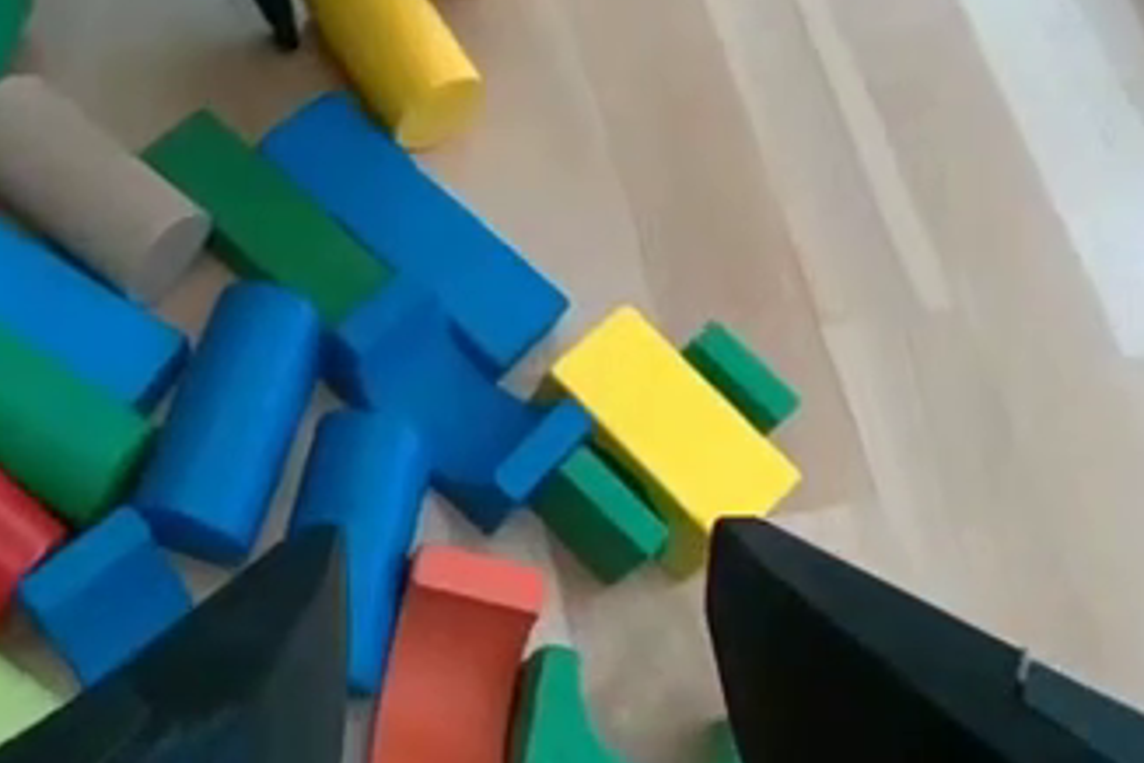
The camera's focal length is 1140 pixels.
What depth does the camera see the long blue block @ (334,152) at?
0.309 metres
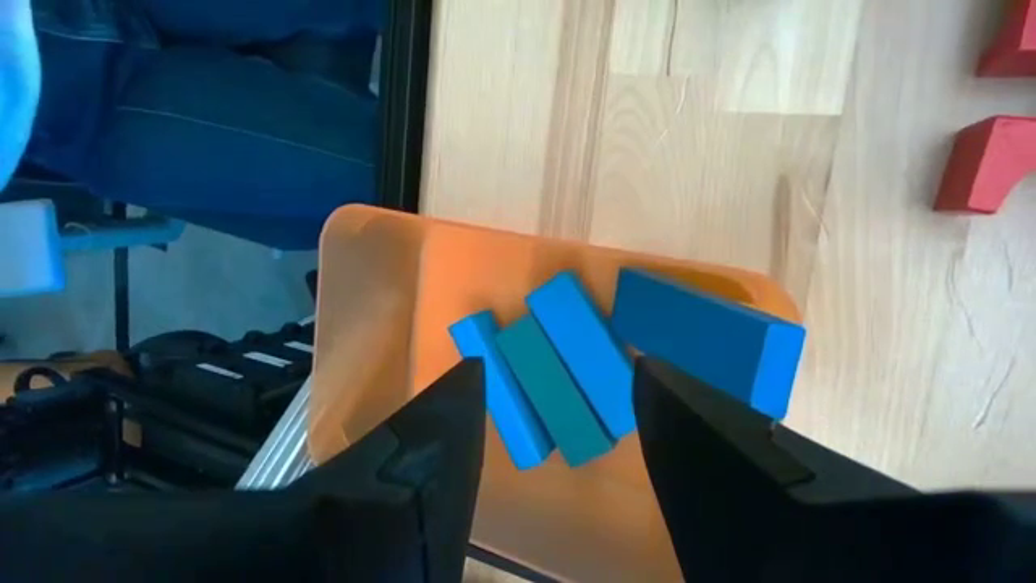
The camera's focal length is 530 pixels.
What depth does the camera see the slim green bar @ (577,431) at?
0.237 metres
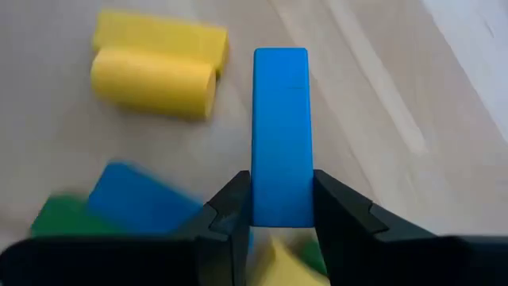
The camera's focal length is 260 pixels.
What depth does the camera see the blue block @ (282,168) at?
0.099 metres
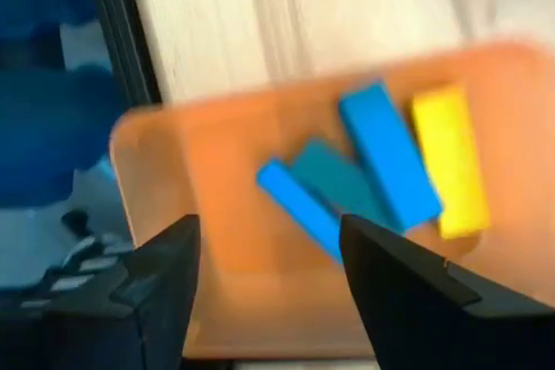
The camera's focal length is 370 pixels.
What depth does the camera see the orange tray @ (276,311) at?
0.249 metres
